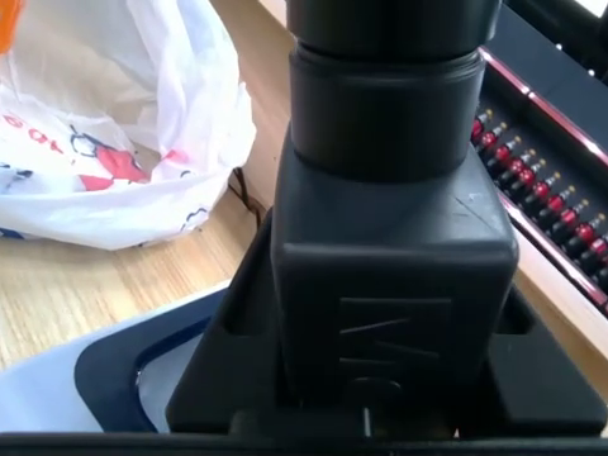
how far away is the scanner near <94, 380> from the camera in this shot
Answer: 10.4 cm
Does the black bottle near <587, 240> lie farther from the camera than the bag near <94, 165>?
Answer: yes
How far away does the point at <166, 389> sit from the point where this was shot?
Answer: 11.7 cm
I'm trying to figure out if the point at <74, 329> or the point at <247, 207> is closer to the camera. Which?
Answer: the point at <74, 329>
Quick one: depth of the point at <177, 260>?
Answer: 27.3 cm
